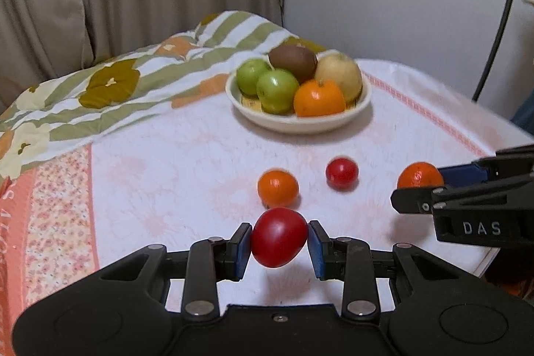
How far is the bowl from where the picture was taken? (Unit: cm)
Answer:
It's 30.0 cm away.
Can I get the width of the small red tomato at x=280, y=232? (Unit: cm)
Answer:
I'd estimate 2.8 cm.
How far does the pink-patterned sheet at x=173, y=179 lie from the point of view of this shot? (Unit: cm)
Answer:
28.1 cm or so.
